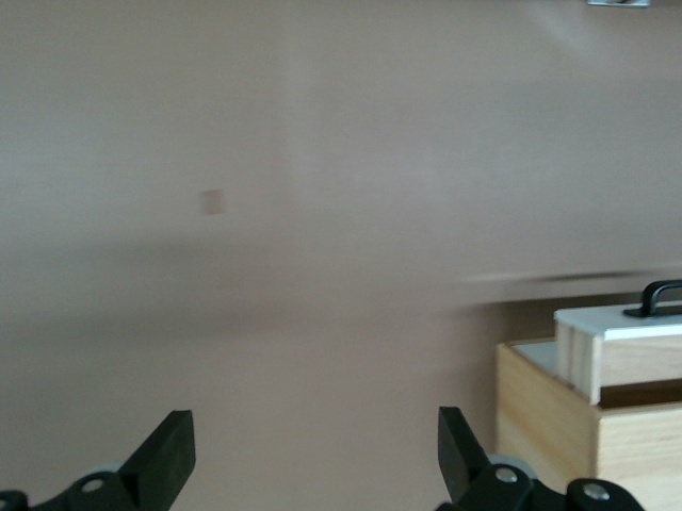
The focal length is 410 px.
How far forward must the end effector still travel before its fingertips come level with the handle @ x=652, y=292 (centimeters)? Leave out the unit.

27.8

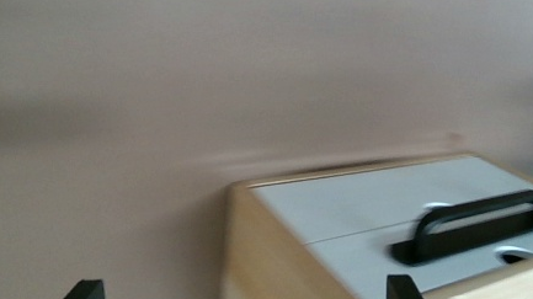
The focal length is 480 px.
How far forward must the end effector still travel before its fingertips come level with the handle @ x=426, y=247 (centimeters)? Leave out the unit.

19.4

